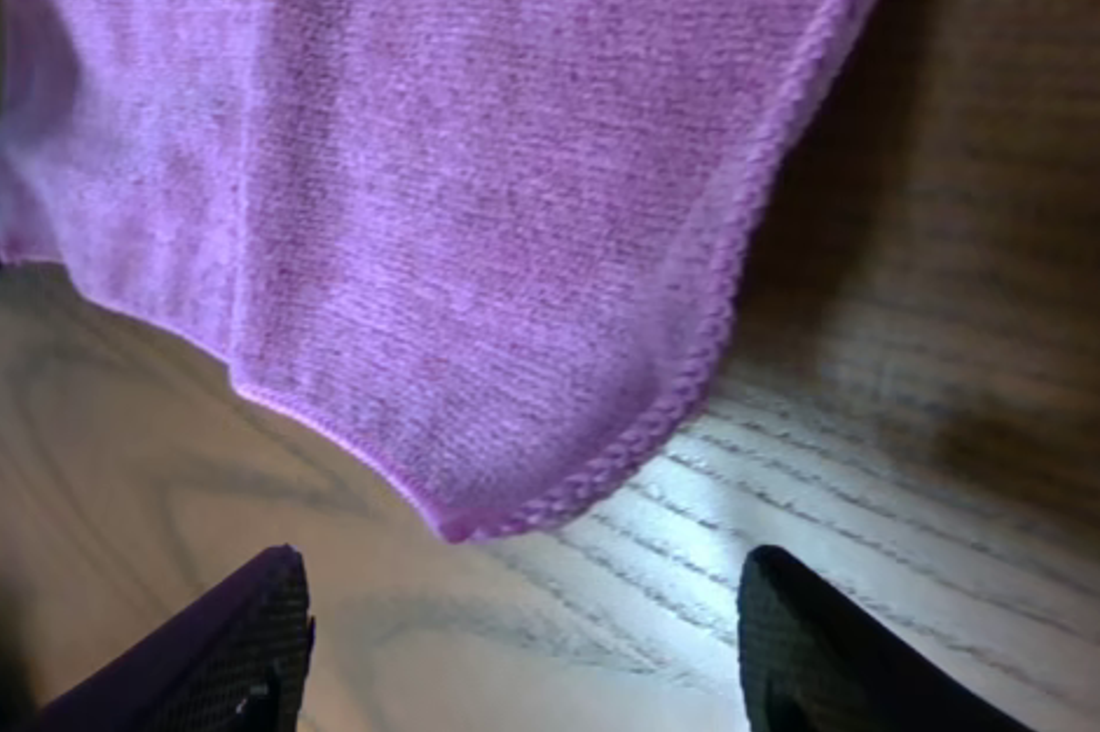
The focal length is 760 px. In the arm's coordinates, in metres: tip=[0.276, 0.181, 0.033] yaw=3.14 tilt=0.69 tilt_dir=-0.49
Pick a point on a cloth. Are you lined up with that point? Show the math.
Cloth: at (394, 134)
Spot straight below the gripper: (677, 496)
Error right in the image: about -0.067 m
Error up in the image: about 0.067 m
Image right, in the arm's axes = (cos(yaw), sin(yaw)) = (cos(3.14), sin(3.14)) = (-1.000, 0.002)
Image up, in the arm's axes = (-sin(yaw), cos(yaw)) = (-0.002, -1.000)
Move = error right * image right + error up * image up = -0.067 * (-1.000, 0.002) + 0.067 * (-0.002, -1.000) = (0.067, -0.067) m
New position = tip + move = (0.276, 0.181) + (0.067, -0.067) = (0.343, 0.114) m
Length of the move = sqrt(0.067^2 + (-0.067)^2) = 0.095 m
Lined up (within 0.02 m)? 0.095 >= 0.02, so no
